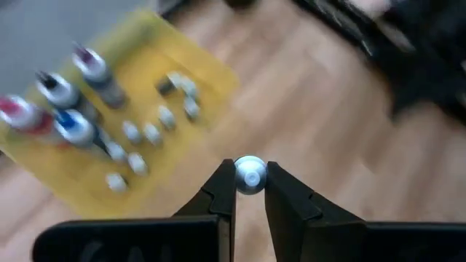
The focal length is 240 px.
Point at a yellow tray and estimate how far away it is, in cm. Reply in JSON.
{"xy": [191, 124], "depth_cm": 36.1}
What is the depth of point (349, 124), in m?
0.404
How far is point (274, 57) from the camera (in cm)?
42.0
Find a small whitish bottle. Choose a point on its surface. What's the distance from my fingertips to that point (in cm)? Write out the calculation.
Where the fingertips would meet: at (256, 174), depth ≈ 11.0 cm
Small whitish bottle: at (250, 175), depth ≈ 9.9 cm
Forward = object depth - fingertip depth = 9.9 - 11.0 = -1.1 cm
Right of the fingertips ≈ -0.4 cm
Down from the fingertips ≈ -0.1 cm
Straight-line distance = √(forward² + right² + down²) = √((-1.1)² + (-0.4)² + (-0.1)²) = 1.2 cm
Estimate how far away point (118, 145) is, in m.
0.309
